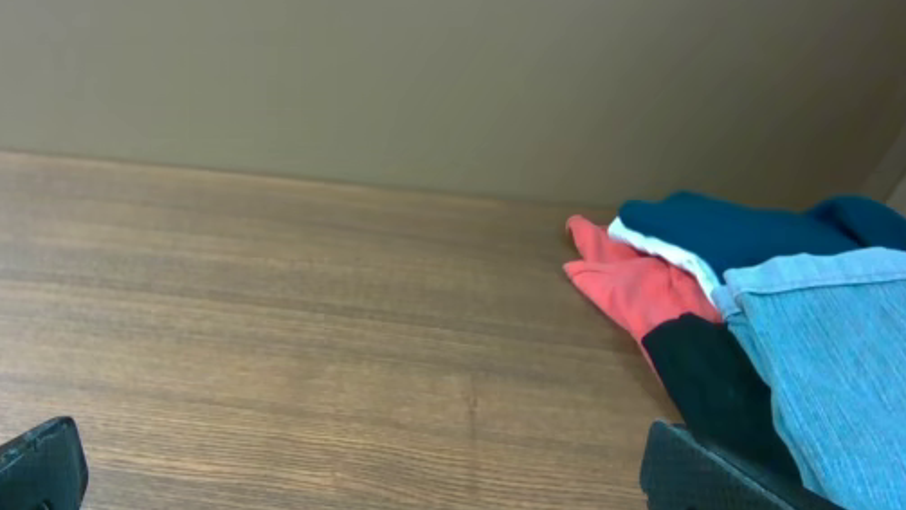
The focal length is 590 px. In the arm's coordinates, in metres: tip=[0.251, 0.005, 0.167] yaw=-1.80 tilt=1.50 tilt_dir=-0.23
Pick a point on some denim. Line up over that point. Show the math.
Denim: at (843, 319)
Going straight down, the gripper lands: below the image
Error right in the image ≈ 0.300 m
Error up in the image ≈ 0.227 m
Image right, in the arm's axes = (cos(yaw), sin(yaw)) = (cos(-1.80), sin(-1.80)) = (-0.227, -0.974)
Image up, in the arm's axes = (-sin(yaw), cos(yaw)) = (0.974, -0.227)
Move = error right × image right + error up × image up = 0.300 × (-0.227, -0.974) + 0.227 × (0.974, -0.227) = (0.153, -0.344) m
Target = tip + move = (0.251, 0.005) + (0.153, -0.344) = (0.404, -0.339) m
Length of the move = √(0.153² + (-0.344)²) = 0.376 m
Lined up before moving (within 0.02 m)? 0.376 ≥ 0.02, so no
